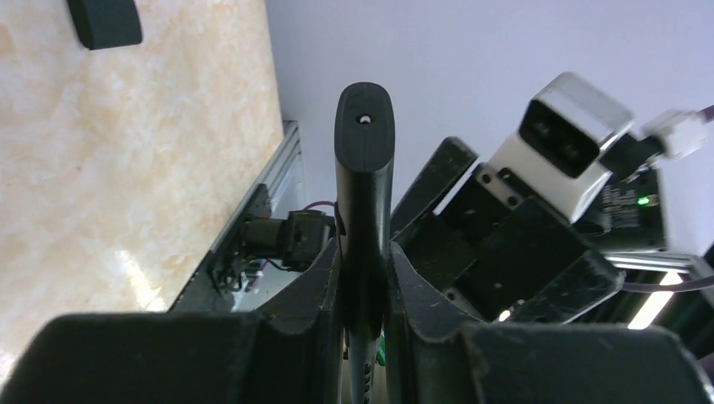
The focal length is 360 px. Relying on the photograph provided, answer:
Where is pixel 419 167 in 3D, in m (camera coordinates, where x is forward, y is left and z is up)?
(0.799, -0.124, 0.075)

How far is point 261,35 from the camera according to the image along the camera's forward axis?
1.873 ft

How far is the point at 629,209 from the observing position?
0.232 meters

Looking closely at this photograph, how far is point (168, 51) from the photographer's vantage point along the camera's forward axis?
36.0 centimetres

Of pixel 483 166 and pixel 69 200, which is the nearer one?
pixel 483 166

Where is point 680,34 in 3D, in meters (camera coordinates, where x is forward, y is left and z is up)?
(0.580, -0.512, 0.271)

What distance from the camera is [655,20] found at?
0.574m

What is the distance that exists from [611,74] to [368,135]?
28.54 inches

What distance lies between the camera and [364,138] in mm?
88

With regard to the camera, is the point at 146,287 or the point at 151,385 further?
the point at 146,287

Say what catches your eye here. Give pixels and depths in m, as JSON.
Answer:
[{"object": "remote", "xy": [364, 161], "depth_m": 0.086}]

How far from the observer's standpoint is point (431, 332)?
6.7 cm

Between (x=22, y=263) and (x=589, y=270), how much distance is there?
1.111 ft

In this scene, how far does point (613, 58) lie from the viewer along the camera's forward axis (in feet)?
2.014

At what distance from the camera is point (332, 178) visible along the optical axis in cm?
85.2

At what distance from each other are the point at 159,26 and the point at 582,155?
1.222 ft

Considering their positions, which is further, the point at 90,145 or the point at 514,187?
the point at 90,145

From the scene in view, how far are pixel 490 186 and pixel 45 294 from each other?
0.309m
